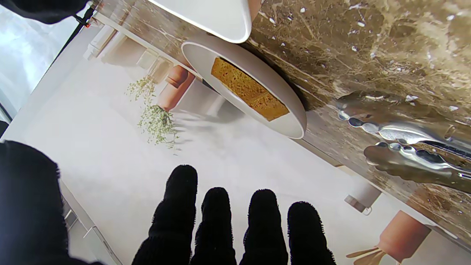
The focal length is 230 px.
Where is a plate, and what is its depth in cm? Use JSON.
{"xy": [210, 47], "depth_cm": 29.2}
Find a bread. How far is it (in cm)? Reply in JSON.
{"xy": [235, 80], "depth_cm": 33.8}
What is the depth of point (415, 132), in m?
0.22
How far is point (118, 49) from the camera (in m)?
0.94
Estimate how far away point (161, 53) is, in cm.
72.7
